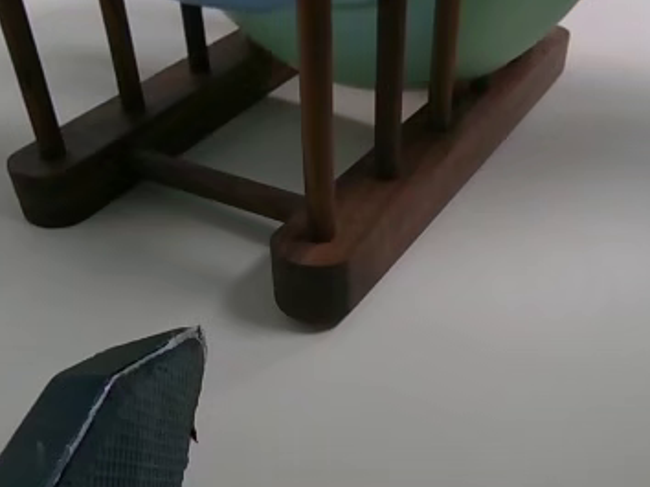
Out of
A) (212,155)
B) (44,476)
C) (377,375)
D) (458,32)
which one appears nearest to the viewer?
(44,476)

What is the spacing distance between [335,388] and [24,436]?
11.4 centimetres

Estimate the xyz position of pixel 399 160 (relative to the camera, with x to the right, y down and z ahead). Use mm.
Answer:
(22, -24, 217)

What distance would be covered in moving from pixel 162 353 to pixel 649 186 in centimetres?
21.3

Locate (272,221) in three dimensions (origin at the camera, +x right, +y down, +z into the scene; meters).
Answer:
(-0.017, -0.007, 0.238)

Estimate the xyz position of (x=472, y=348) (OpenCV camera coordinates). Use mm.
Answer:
(39, 28, 188)

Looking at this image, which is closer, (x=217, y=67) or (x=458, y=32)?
(x=458, y=32)

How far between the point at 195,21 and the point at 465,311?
15.4 centimetres

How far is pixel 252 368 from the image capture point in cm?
18.5

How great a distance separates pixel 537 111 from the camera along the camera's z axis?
299mm

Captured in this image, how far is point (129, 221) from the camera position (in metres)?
0.240

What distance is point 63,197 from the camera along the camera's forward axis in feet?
0.770

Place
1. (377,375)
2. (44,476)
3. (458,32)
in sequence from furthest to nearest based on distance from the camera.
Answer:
(458,32) > (377,375) > (44,476)

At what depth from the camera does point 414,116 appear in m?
0.250

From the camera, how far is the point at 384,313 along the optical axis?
201 mm

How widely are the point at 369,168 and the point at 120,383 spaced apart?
0.507ft

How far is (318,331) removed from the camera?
19.6 cm

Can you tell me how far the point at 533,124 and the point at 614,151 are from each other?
0.114 ft

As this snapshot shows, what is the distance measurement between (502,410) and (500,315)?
0.036 meters

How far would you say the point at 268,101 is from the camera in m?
0.310

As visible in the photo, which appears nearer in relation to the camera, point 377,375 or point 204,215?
point 377,375

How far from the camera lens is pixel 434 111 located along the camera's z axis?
23.9 cm

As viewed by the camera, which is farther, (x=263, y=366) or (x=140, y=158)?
(x=140, y=158)
